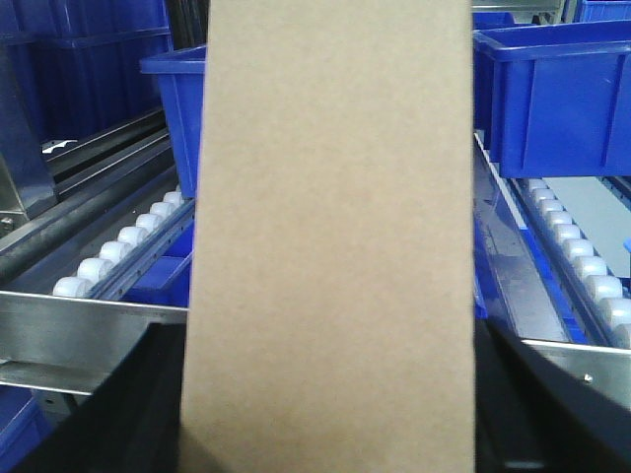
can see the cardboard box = yes
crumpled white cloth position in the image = no crumpled white cloth visible
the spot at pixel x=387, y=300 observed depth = 8.4 cm
